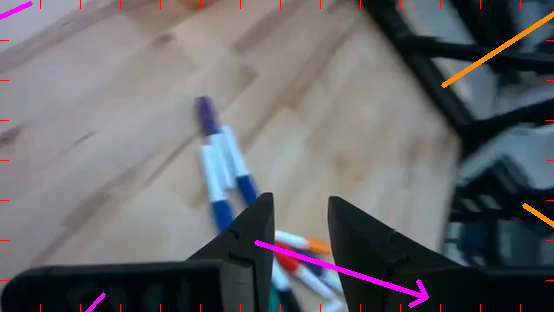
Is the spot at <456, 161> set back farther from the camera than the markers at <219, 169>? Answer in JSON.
{"value": true}
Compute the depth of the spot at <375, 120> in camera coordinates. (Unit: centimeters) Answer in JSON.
{"value_cm": 41.0}
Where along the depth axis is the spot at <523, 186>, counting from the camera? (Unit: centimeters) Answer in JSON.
{"value_cm": 59.5}
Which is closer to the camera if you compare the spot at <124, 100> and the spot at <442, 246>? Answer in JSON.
{"value": "spot at <124, 100>"}
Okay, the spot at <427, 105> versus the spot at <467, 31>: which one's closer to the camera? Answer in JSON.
{"value": "spot at <427, 105>"}
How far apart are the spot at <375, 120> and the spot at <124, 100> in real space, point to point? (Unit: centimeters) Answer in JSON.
{"value_cm": 32.5}
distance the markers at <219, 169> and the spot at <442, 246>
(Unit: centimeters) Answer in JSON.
{"value_cm": 36.4}
